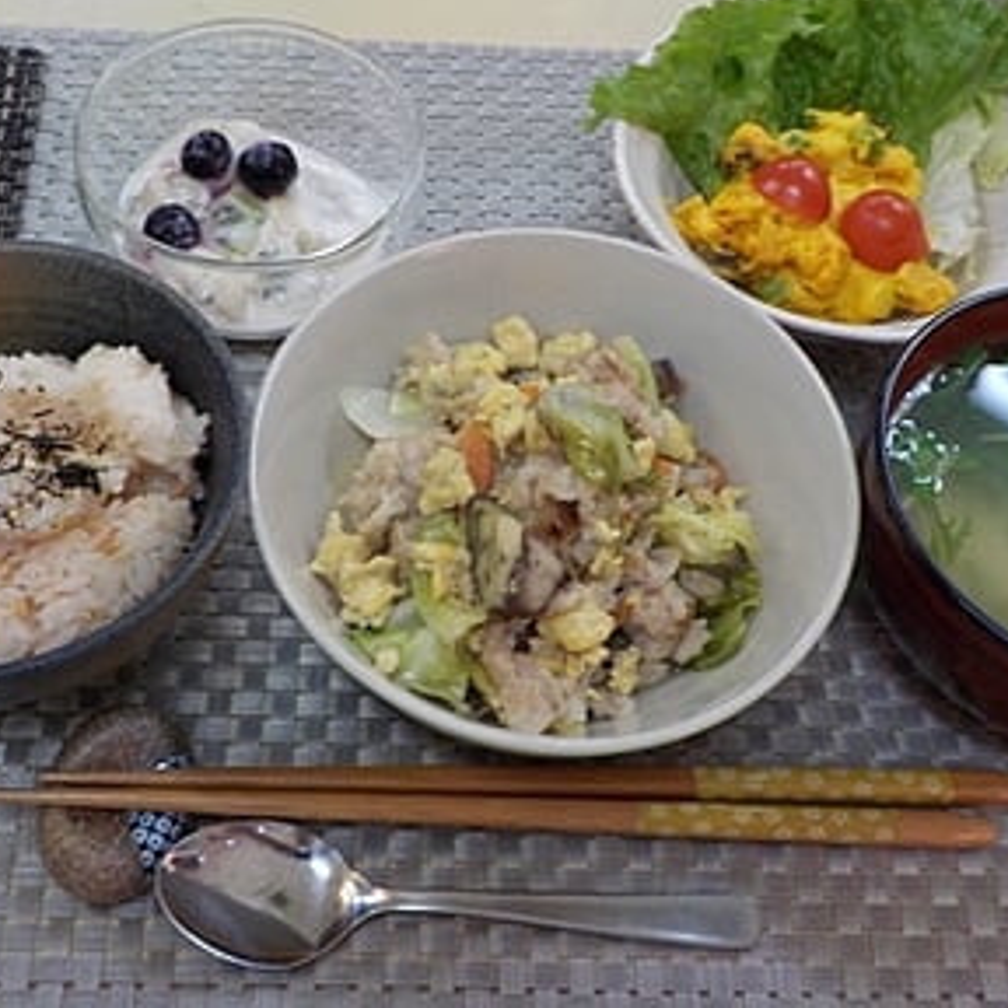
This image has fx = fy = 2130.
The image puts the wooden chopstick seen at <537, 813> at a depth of 47.9 cm.
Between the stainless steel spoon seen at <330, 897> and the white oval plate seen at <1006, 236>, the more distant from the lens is the white oval plate.
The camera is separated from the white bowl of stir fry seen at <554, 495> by 49.4 cm.
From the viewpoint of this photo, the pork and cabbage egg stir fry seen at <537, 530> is 49.3 cm away.
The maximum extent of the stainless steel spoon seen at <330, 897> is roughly 13.2 cm.
